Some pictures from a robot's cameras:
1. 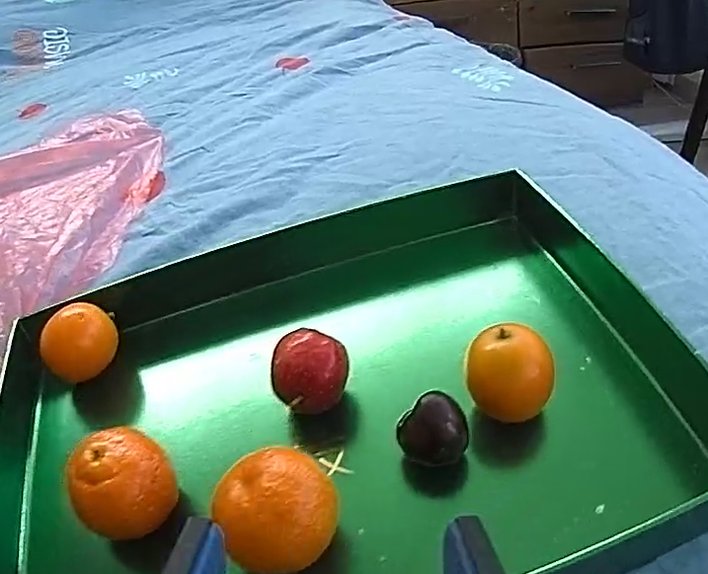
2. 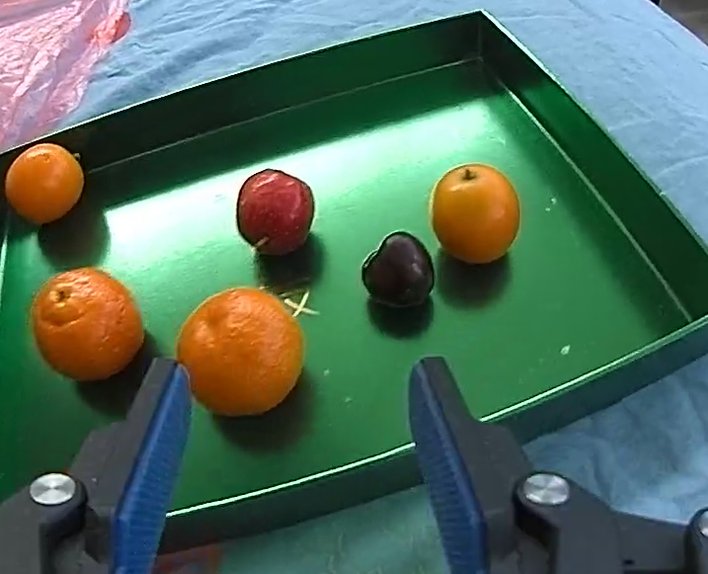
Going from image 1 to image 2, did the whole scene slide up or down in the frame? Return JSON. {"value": "up"}
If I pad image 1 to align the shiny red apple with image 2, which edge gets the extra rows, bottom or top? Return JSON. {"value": "bottom"}
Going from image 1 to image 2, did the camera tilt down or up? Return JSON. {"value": "down"}
